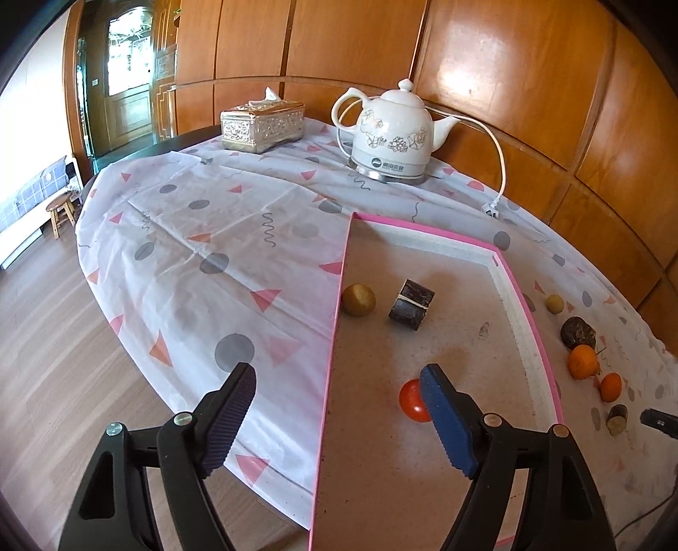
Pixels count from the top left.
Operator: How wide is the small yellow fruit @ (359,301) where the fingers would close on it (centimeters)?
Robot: 2.6 centimeters.
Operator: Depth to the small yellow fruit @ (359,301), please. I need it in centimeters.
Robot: 19.4 centimeters.
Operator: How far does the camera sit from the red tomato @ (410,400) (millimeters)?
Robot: 149 millimeters.
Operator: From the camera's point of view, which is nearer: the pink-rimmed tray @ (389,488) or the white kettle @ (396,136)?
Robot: The pink-rimmed tray.
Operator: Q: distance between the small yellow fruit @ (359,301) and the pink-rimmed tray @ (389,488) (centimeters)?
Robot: 13.4 centimeters.
